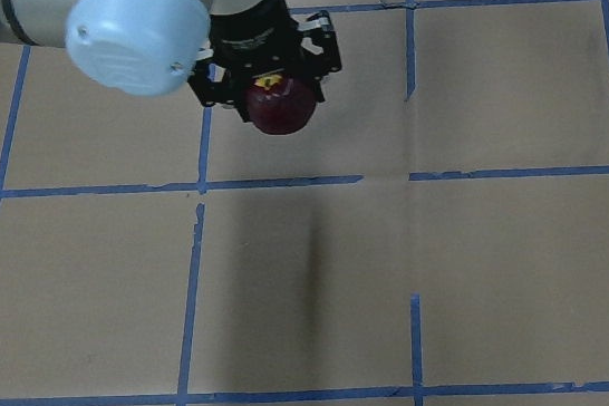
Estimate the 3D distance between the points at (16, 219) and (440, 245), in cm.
48.6
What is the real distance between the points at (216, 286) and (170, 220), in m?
0.10
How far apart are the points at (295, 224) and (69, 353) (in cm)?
27.1
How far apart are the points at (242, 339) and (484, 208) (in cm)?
29.7
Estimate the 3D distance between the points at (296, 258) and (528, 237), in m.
0.25
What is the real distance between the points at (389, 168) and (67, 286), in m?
0.38
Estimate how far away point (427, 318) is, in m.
0.81
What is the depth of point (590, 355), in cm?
79.5
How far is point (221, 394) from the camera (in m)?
0.80
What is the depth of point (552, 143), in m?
0.90
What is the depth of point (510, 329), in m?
0.81
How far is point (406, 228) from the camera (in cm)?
85.9
